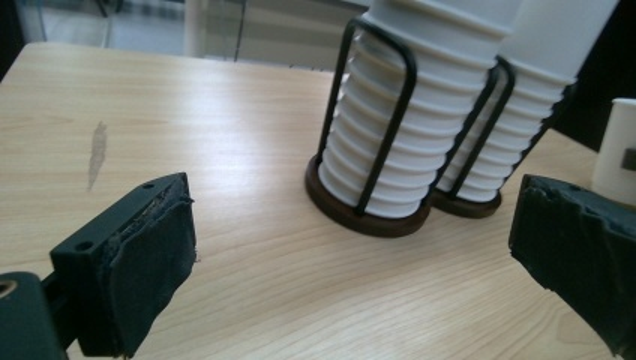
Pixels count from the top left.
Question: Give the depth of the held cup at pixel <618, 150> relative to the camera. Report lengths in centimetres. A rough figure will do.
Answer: roughly 37 centimetres

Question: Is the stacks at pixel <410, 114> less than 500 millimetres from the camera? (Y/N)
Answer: Y

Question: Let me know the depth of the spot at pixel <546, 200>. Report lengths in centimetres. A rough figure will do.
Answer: roughly 8 centimetres

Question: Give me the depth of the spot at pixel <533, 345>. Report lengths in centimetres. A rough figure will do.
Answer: roughly 19 centimetres

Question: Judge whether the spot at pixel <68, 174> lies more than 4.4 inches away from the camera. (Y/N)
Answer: Y

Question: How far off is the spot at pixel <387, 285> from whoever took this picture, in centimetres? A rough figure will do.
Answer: roughly 20 centimetres

